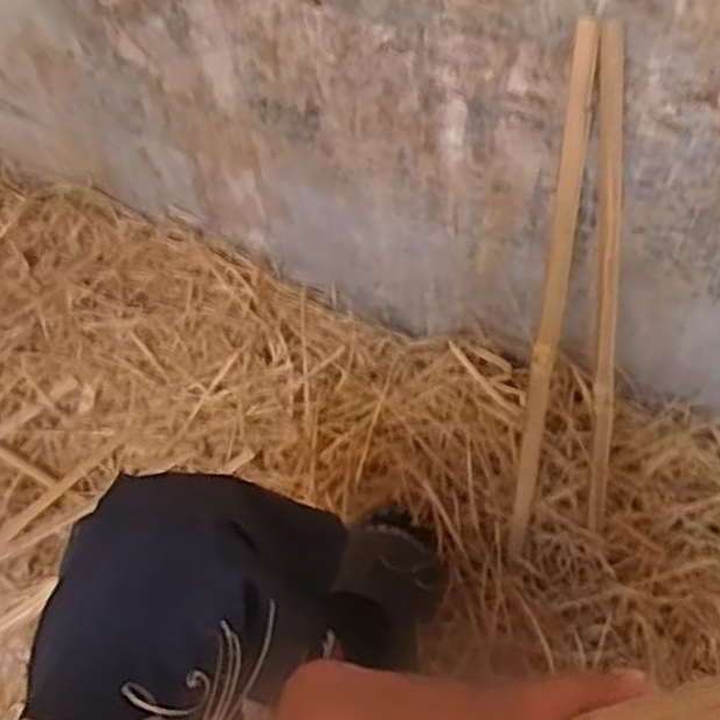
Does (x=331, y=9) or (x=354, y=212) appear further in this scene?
(x=354, y=212)

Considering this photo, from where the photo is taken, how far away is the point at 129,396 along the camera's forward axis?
1.089 metres

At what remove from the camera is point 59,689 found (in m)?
0.464

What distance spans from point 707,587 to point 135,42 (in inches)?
30.59

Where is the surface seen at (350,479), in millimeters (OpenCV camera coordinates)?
(-11, 144, 1012)

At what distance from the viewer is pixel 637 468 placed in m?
0.861

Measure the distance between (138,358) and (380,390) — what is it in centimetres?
32.8

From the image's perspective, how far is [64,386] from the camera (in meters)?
1.106

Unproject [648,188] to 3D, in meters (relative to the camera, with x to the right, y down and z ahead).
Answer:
(0.241, -0.143, 0.690)

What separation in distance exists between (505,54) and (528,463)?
381mm

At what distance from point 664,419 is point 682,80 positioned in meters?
0.398

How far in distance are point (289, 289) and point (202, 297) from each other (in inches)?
4.68

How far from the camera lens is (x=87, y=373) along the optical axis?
110.6cm

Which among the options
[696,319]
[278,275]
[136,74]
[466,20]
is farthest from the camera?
[278,275]

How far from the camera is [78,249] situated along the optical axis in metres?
1.068

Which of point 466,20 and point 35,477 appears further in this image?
point 35,477

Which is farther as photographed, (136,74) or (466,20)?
(136,74)

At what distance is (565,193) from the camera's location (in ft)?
2.172

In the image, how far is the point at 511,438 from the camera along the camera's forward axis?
0.908 meters

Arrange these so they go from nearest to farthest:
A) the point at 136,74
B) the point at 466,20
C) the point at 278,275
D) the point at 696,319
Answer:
the point at 466,20 → the point at 696,319 → the point at 136,74 → the point at 278,275

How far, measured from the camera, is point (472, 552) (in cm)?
90.6

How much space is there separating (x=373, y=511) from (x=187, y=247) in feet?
1.298

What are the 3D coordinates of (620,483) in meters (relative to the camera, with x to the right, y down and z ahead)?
(0.275, 0.130, 0.875)
